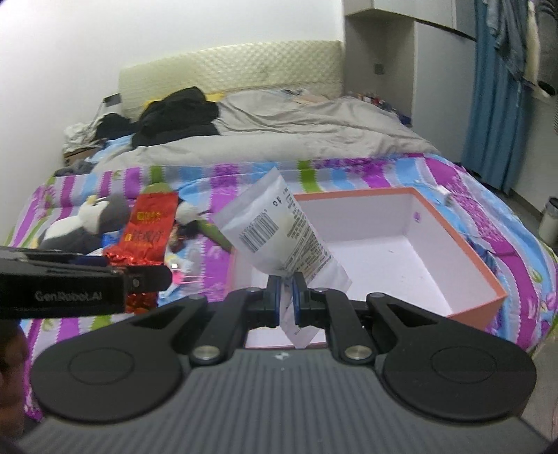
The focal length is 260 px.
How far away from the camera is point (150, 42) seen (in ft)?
5.066

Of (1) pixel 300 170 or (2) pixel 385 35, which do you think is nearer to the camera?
(1) pixel 300 170

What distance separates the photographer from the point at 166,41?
157.4cm

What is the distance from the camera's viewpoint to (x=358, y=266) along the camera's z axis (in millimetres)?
463

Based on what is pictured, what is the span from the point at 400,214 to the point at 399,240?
0.187 ft

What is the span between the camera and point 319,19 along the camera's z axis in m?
1.657

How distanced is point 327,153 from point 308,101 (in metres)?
0.597

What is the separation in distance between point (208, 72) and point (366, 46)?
1.324m

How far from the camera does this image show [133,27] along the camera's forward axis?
1.427m

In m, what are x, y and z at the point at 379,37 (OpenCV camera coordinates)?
(0.831, -1.558, 1.714)

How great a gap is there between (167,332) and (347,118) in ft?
3.951

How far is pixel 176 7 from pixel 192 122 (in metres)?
1.382

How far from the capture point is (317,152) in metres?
0.808

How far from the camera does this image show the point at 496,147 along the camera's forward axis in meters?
1.550

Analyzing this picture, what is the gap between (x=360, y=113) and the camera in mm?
1153

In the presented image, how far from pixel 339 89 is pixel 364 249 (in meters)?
1.826

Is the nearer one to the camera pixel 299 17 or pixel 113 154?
pixel 113 154

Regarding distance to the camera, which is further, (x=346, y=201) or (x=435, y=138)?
(x=435, y=138)

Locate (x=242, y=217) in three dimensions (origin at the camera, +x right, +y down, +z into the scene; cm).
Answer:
(-2.3, -0.1, 14.6)

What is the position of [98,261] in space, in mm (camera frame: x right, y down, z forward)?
(-148, 35, 168)

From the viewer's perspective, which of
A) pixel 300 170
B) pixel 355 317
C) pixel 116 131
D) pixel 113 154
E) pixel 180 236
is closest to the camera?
pixel 355 317

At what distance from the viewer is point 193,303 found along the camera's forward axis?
0.089 m

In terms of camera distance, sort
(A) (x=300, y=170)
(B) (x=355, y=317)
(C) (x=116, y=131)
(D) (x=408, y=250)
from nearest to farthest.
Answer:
(B) (x=355, y=317) → (D) (x=408, y=250) → (A) (x=300, y=170) → (C) (x=116, y=131)
